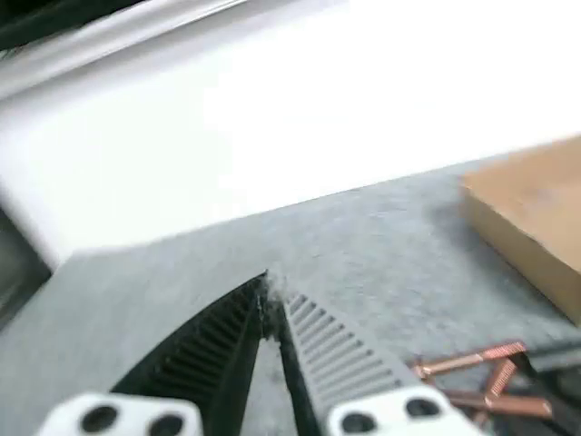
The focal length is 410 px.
depth of the spot at pixel column 187, row 65 relative to the box seen at column 536, row 218, how much more
Use a full sentence.

Taking the box seen at column 536, row 218 as the reference, the spot at pixel column 187, row 65 is farther away by 3.9 inches.

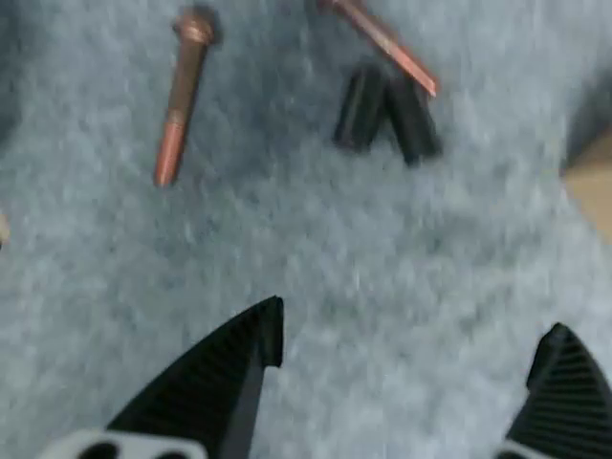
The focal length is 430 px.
depth of the spot at pixel column 104, row 291 relative to the spot at pixel column 230, row 363, how much more
Use a full sentence.

Taking the spot at pixel column 230, row 363 as the reference, the spot at pixel column 104, row 291 is farther away by 3.3 inches.

